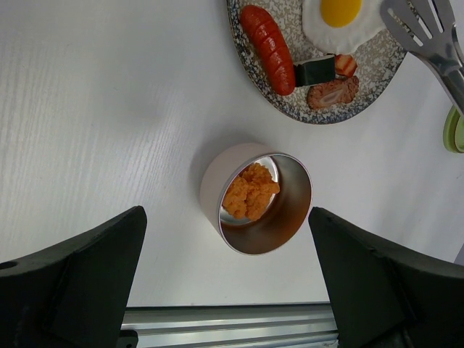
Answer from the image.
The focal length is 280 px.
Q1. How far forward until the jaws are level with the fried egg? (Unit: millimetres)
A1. Approximately 223 mm.

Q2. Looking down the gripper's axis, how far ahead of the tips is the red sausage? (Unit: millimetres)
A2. Approximately 194 mm.

